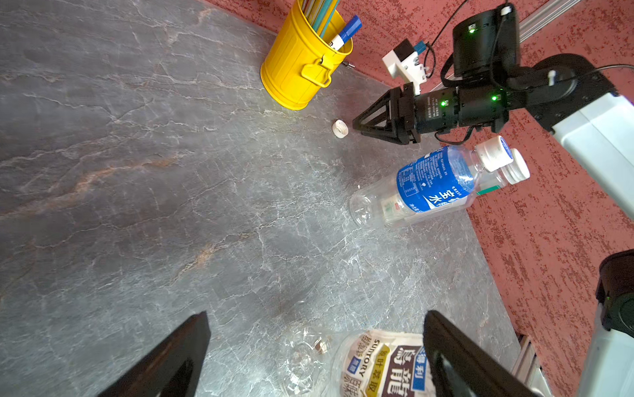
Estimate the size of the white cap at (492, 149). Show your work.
Physical size ≈ 3.0 cm
Edge pixels: (488, 140), (500, 167)
Apparent size = √((500 - 488)² + (167 - 140)²) = 30 px
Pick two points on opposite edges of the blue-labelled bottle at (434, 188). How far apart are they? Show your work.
Physical size ≈ 6.2 cm
Edge pixels: (418, 159), (443, 205)
Apparent size = √((443 - 418)² + (205 - 159)²) = 52 px
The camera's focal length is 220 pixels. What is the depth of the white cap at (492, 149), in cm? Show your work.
Distance = focal length · physical size / apparent size = 220 · 3.0 / 30 = 22.0 cm
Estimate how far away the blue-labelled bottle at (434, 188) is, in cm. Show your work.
Distance = focal length · physical size / apparent size = 220 · 6.2 / 52 = 26.2 cm
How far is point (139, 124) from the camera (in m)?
0.229
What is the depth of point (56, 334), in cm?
15.4
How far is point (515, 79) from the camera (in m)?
0.273
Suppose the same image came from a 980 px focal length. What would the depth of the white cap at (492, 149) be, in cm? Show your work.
Distance = focal length · physical size / apparent size = 980 · 3.0 / 30 = 98.0 cm
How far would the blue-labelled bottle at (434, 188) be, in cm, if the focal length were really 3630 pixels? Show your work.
Distance = focal length · physical size / apparent size = 3630 · 6.2 / 52 = 432.8 cm
